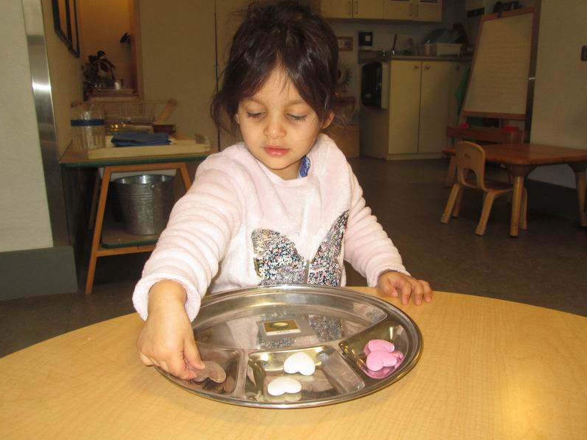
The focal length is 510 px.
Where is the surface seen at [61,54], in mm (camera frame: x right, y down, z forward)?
(-1188, -846, 2597)

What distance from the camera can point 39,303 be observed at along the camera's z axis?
6.52ft

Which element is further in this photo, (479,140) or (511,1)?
(511,1)

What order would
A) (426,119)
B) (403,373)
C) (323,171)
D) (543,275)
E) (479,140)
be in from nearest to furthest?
(403,373) < (323,171) < (543,275) < (479,140) < (426,119)

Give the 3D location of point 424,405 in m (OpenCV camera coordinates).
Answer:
(0.11, 0.16, 0.44)

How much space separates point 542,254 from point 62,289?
2.30 metres

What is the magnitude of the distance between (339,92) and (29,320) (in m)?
1.48

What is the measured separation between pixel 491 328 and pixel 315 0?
29.8 inches

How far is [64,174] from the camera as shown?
219 centimetres

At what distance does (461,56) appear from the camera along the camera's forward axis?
576 centimetres

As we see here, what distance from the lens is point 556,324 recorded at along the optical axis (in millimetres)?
601

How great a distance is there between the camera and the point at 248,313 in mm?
662

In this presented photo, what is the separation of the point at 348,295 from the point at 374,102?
17.8 feet

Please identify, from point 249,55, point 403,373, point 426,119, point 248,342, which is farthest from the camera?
point 426,119

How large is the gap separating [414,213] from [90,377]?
3.16 meters

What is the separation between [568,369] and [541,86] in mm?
3554

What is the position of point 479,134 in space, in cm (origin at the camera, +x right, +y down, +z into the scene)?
(140, -64, 385)

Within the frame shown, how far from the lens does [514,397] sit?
1.49 feet

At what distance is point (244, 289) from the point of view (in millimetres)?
683

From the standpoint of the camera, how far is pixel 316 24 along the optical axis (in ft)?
2.97

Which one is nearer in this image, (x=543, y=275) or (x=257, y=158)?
(x=257, y=158)

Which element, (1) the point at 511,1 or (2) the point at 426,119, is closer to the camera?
(1) the point at 511,1

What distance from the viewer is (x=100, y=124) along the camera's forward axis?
7.31ft
